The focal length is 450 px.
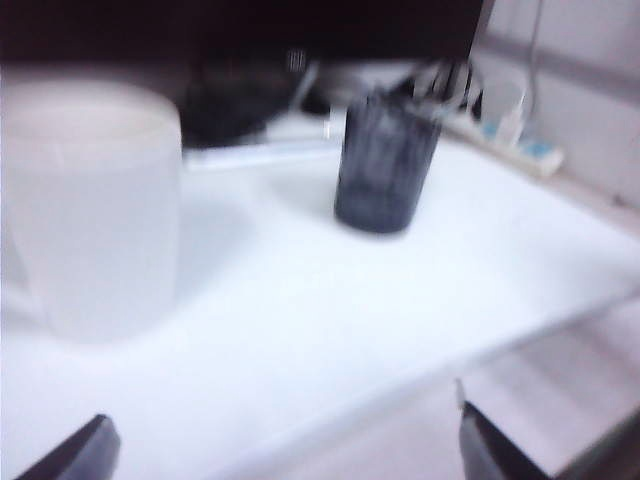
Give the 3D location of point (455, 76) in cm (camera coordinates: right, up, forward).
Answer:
(22.4, 29.1, 80.4)

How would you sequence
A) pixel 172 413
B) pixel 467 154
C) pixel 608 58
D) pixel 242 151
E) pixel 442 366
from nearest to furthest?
pixel 172 413, pixel 442 366, pixel 242 151, pixel 467 154, pixel 608 58

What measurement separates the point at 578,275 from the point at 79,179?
1.247 ft

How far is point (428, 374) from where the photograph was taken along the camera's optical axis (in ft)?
0.906

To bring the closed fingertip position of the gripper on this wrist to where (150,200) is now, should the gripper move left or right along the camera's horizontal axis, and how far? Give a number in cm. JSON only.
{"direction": "left", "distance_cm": 7.3}

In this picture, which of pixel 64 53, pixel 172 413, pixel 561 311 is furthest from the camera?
pixel 64 53

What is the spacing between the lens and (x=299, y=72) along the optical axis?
0.563 m

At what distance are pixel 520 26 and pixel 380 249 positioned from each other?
1.935 feet

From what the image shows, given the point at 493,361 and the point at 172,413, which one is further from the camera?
the point at 493,361

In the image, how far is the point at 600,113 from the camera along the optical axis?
67.9 cm

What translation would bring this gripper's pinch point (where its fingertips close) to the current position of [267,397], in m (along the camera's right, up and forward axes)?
(-0.023, -0.046, 0.149)

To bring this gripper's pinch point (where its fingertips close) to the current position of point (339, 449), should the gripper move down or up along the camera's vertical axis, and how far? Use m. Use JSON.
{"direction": "down", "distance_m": 0.072}

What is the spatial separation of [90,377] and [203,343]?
6.0 centimetres

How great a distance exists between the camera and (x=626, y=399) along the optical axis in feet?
0.985

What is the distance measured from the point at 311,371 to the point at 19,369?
15.3 cm

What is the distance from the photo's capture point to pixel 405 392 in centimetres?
26.5

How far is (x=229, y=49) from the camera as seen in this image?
17.89 inches

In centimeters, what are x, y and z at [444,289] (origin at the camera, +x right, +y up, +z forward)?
(8.9, -3.7, 34.7)

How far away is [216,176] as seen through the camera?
1.453 feet

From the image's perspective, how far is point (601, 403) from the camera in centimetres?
29.4

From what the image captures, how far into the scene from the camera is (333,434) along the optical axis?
0.797ft

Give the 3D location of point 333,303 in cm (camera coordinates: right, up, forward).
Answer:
(0.3, -4.3, 31.5)

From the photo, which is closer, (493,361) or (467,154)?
(493,361)

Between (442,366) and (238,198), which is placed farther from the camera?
(238,198)

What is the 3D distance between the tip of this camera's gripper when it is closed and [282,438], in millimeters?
146

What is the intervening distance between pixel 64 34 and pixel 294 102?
28.4 cm

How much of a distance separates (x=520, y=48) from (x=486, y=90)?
9.0 cm
